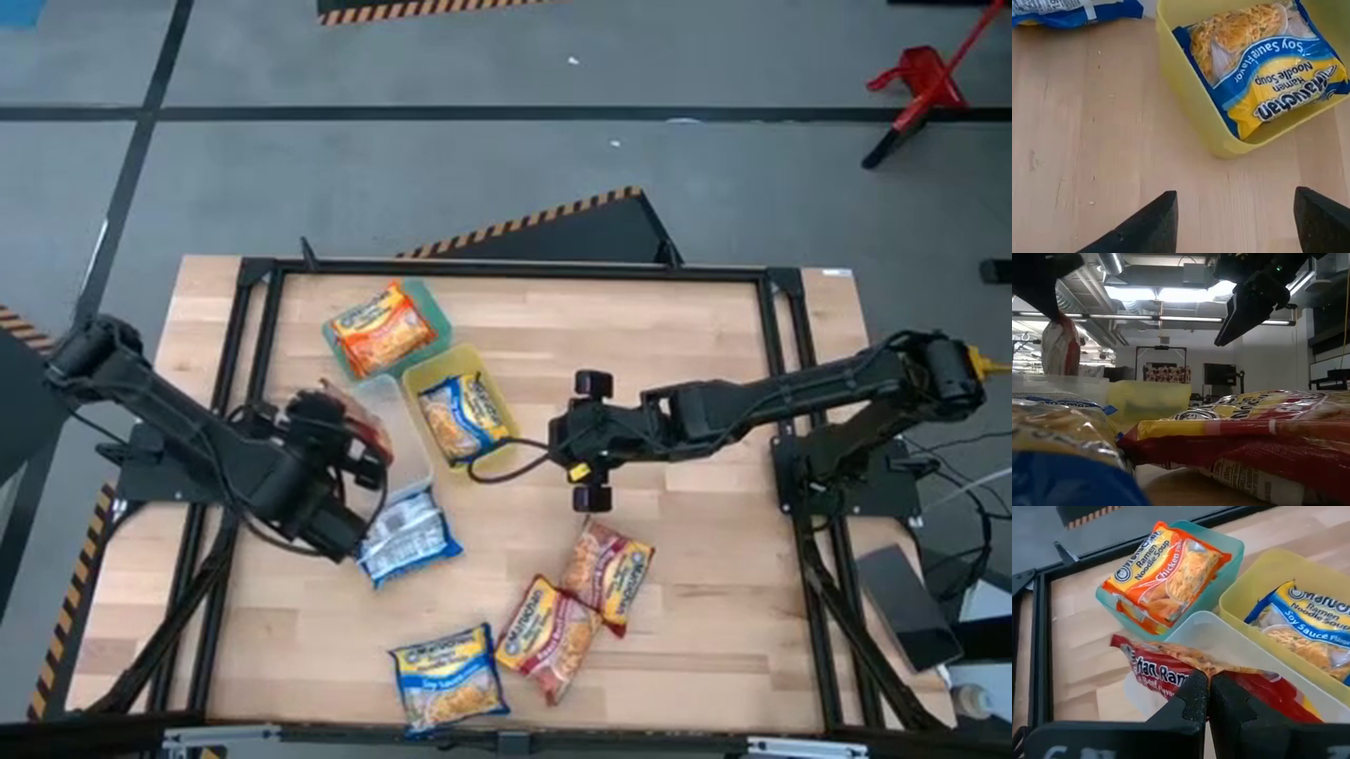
| fingertip-to-blue-and-yellow packet @ (1267, 68) lateral offset | right 4.0 cm |
| fingers to the blue-and-yellow packet @ (1267, 68) forward along the gripper's pointing direction | 16.1 cm |
